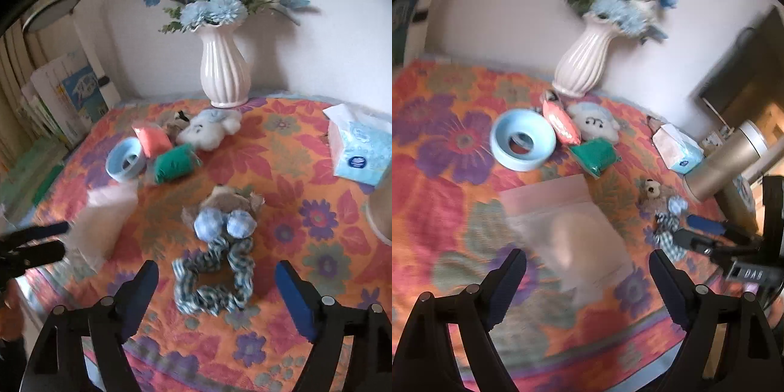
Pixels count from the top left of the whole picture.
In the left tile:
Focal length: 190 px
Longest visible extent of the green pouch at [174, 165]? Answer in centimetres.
5 centimetres
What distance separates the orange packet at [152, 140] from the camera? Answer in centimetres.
22 centimetres
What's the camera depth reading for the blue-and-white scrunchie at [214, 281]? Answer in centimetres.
14 centimetres
